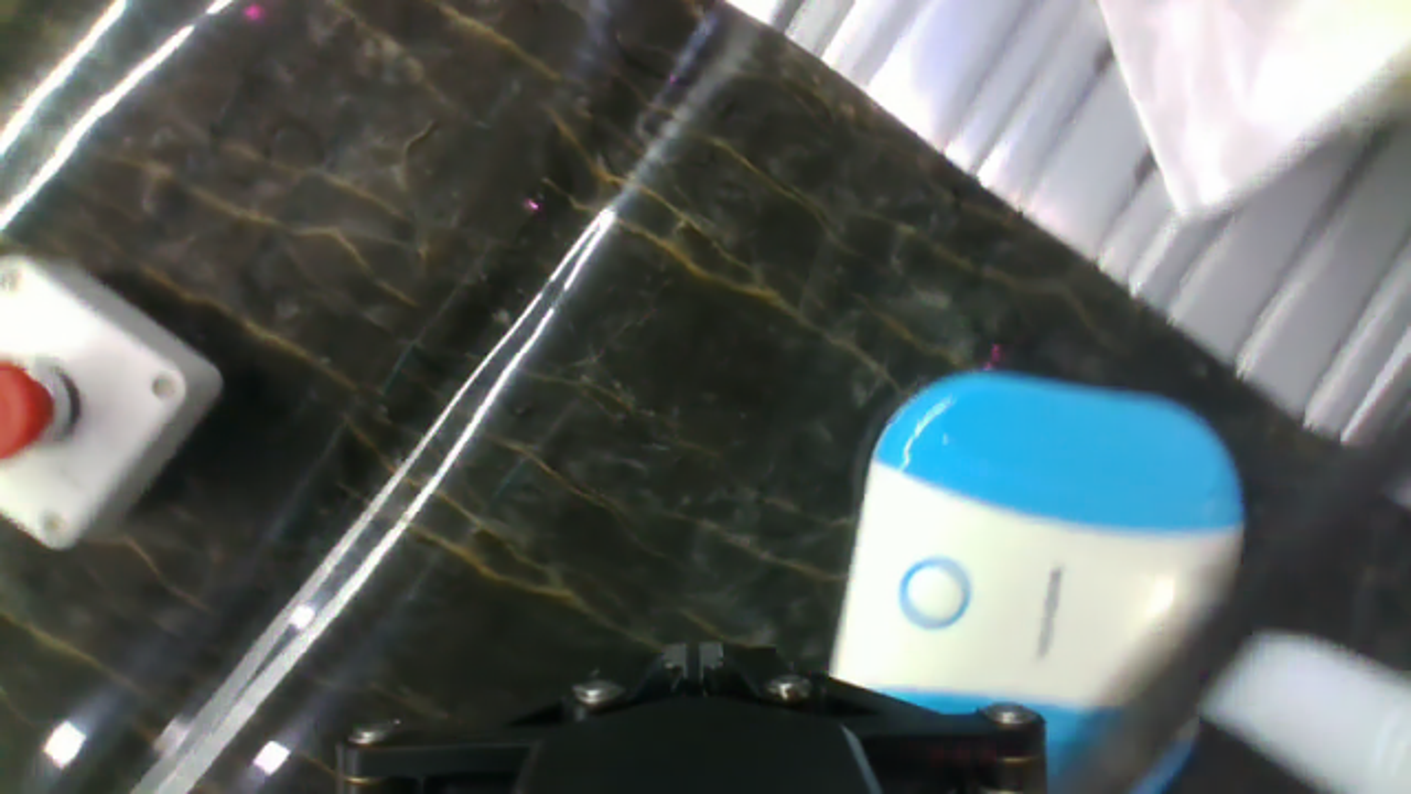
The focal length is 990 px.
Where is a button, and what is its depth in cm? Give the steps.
Pixel: (933, 583)
Edges: (900, 593), (968, 593)
Apparent size = 968 - 900 = 68 px
Physical size ≈ 2.7 cm
Distance from the camera = focal length × physical size / apparent size = 990 × 2.7 / 68 = 39.3 cm
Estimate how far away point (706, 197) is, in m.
0.40
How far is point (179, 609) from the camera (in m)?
0.40
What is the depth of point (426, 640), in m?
0.40
